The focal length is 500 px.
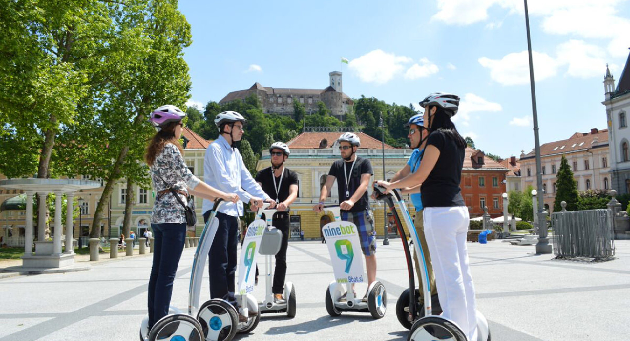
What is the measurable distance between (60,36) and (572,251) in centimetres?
2062

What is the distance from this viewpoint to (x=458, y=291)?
3.48 metres

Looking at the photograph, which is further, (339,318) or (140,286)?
(140,286)

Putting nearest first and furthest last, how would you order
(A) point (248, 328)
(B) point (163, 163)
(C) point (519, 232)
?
(B) point (163, 163)
(A) point (248, 328)
(C) point (519, 232)

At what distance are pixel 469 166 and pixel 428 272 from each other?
63846 millimetres

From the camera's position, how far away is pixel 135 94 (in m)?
25.8

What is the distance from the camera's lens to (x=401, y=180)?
3.83 m

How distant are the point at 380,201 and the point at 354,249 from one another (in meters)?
1.45

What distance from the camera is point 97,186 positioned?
1681 cm

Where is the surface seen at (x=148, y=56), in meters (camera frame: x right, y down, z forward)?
(-8.24, -5.61, 24.77)

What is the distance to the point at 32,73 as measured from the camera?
15.7 m

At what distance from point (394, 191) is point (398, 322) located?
2.03 metres

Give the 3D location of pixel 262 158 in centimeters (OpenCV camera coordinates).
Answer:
(-570, -128, 5500)

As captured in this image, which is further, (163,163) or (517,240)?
(517,240)

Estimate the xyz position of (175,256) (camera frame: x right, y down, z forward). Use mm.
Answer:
(-1111, 688, 3990)

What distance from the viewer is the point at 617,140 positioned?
56.9m

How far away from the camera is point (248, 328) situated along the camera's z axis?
491 centimetres

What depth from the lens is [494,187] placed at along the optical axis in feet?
214

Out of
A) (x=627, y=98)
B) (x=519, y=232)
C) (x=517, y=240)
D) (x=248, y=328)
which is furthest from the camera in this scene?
(x=627, y=98)

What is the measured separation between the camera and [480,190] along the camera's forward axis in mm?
64625

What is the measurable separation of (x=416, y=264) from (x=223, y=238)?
1848mm

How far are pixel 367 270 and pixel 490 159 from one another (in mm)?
66230

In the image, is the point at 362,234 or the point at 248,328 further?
the point at 362,234
